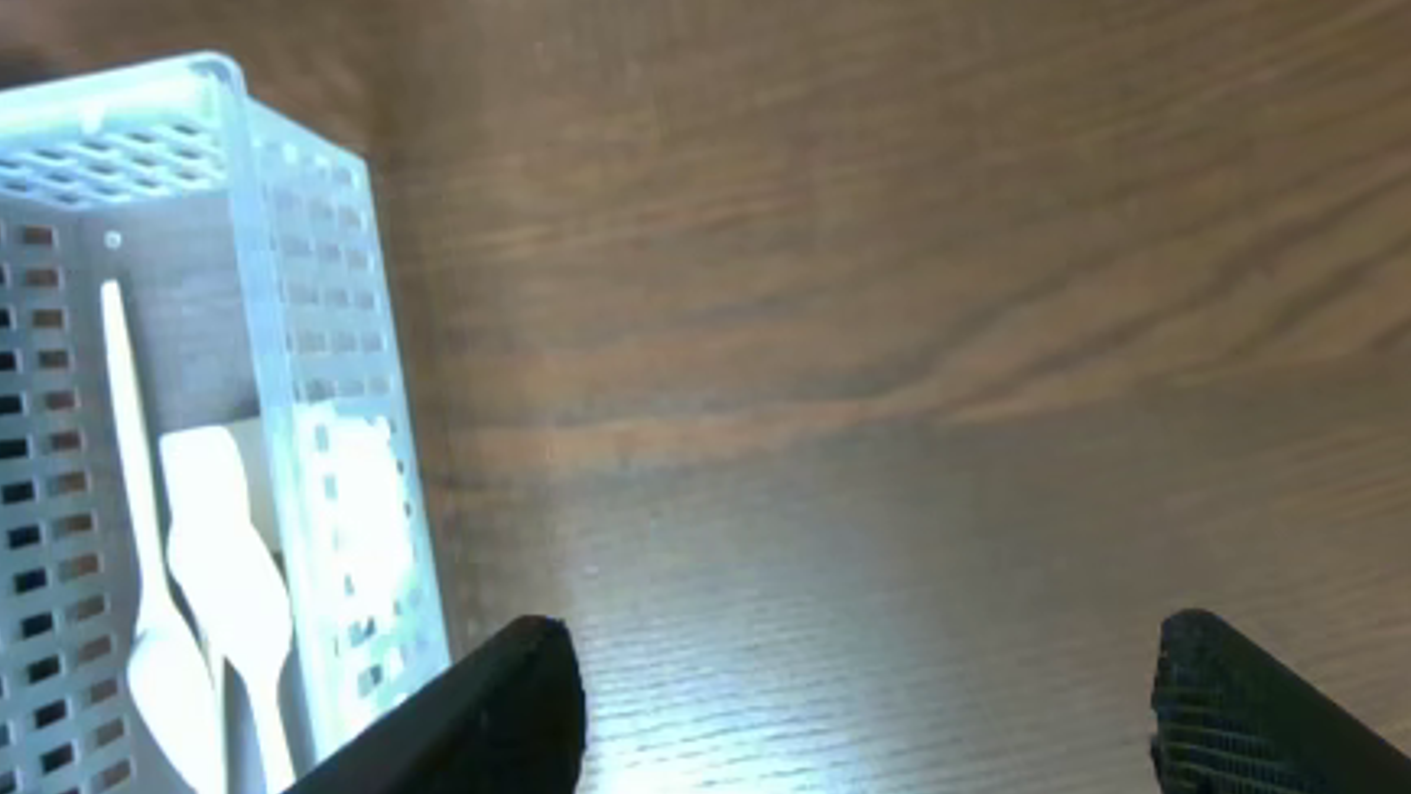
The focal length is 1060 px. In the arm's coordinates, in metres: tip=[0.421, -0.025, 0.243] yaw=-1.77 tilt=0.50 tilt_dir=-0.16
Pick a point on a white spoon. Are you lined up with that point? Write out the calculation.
White spoon: at (167, 671)
Where the gripper would land: (868, 468)
Gap right in the picture ~ -0.227 m
Gap up in the picture ~ -0.067 m
Picture right, in the arm's axes = (cos(yaw), sin(yaw)) = (cos(-1.77), sin(-1.77)) = (-0.198, -0.980)
Picture up, in the arm's axes = (-sin(yaw), cos(yaw)) = (0.980, -0.198)
Move = gap right * picture right + gap up * picture up = -0.227 * (-0.198, -0.980) + (-0.067) * (0.980, -0.198) = (-0.021, 0.236) m
New position = tip + move = (0.421, -0.025) + (-0.021, 0.236) = (0.400, 0.211) m
Length of the move = sqrt((-0.021)**2 + 0.236**2) = 0.237 m
Lined up (within 0.02 m)? 0.237 >= 0.02, so no
